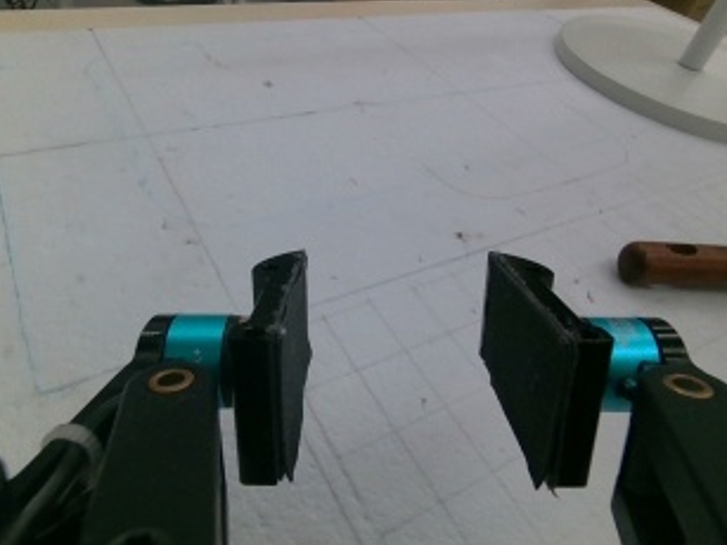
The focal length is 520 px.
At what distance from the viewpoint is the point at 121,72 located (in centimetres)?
28.7

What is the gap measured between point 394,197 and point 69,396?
0.513ft

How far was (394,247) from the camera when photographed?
219mm

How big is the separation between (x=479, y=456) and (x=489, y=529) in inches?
0.84

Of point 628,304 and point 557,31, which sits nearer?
point 628,304

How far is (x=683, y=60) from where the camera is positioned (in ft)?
1.359

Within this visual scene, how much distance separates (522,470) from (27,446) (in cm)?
14.2

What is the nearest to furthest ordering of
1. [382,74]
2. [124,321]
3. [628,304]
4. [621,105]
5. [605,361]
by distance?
[605,361], [124,321], [628,304], [382,74], [621,105]

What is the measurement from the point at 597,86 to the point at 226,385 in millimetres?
387

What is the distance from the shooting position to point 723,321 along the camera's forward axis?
221mm

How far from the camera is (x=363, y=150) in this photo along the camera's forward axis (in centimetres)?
26.9

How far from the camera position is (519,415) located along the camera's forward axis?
8.9cm

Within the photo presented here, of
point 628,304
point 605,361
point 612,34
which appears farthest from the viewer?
point 612,34

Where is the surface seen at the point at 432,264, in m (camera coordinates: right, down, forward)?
(0.028, -0.003, 0.216)

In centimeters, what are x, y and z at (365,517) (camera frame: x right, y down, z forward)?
(0.0, 6.6, 13.9)

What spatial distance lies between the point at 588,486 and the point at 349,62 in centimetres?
29.0

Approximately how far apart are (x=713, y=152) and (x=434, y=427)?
29.8 cm

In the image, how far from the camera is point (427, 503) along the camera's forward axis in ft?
0.475

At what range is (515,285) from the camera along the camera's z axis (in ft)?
0.304

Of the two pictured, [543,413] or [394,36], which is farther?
[394,36]

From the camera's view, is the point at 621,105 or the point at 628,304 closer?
the point at 628,304

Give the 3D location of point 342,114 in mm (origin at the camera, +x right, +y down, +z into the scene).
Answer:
(-12, -89, 291)

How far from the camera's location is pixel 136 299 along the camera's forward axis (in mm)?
177
